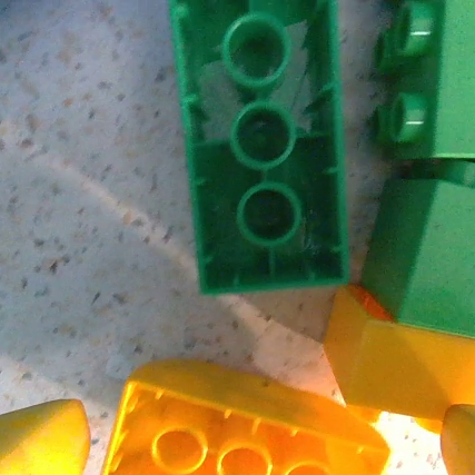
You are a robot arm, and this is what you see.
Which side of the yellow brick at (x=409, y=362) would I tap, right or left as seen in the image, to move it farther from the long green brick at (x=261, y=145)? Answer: Left.
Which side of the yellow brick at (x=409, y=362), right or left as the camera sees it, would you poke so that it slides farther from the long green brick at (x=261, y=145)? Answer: Left.
